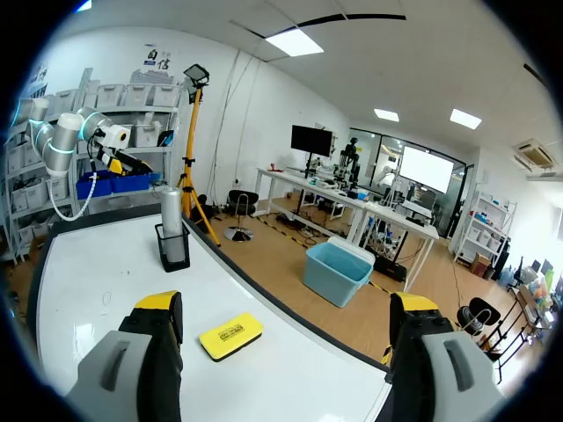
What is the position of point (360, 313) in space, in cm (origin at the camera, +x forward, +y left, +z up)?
(131.4, -62.3, -82.6)

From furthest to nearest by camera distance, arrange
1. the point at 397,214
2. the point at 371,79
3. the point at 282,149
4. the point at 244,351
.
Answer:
the point at 282,149 → the point at 371,79 → the point at 397,214 → the point at 244,351

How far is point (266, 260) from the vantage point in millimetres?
1851

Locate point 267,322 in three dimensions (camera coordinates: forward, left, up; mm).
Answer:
(320, 36, -210)

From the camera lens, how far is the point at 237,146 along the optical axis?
2762 millimetres

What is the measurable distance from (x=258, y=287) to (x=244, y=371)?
217mm

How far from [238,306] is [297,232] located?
228.4 cm

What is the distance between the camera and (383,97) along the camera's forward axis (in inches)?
110.12

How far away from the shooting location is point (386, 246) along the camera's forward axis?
2.446 meters

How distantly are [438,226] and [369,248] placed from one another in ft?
13.109

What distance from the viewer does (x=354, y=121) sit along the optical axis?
17.242 ft

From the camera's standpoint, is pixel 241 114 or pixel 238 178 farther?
pixel 238 178

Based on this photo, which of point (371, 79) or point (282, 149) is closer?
point (371, 79)

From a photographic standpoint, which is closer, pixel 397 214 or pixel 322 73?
pixel 397 214

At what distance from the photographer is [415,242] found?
3222 millimetres

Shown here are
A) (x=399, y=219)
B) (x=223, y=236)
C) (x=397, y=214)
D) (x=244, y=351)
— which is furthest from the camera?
(x=223, y=236)

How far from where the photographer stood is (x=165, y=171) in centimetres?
180.6

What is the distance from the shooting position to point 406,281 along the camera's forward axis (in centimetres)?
171.2

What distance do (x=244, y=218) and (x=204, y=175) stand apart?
35.02 inches

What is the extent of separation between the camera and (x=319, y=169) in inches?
135.18

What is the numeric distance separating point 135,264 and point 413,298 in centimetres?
53.9

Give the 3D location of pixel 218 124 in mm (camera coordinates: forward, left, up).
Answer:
(2362, 990, 1333)

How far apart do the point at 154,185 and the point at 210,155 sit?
1056 mm
